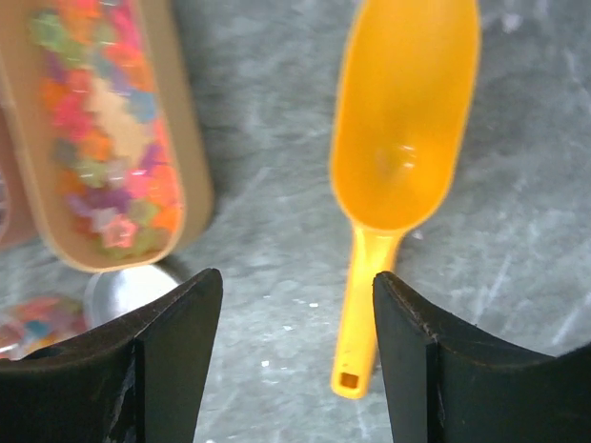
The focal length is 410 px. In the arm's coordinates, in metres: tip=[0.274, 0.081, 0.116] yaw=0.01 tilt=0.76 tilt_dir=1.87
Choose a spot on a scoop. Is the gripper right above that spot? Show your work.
Scoop: at (414, 42)
Spot straight below the gripper: (352, 231)
Offset right in the picture ≈ 0.036 m
Offset up in the picture ≈ 0.091 m
Picture right, in the arm's axes = (cos(yaw), sin(yaw)) = (cos(0.01), sin(0.01)) = (1.000, 0.010)
Picture up, in the arm's axes = (-sin(yaw), cos(yaw)) = (-0.010, 1.000)
Move = offset right * picture right + offset up * picture up = 0.036 * (1.000, 0.010) + 0.091 * (-0.010, 1.000) = (0.035, 0.091) m
Target = tip + move = (0.274, 0.081) + (0.035, 0.091) = (0.309, 0.172) m
Distance to move = sqrt(0.035^2 + 0.091^2) = 0.097 m
Lined up (within 0.02 m)? 0.097 >= 0.02, so no
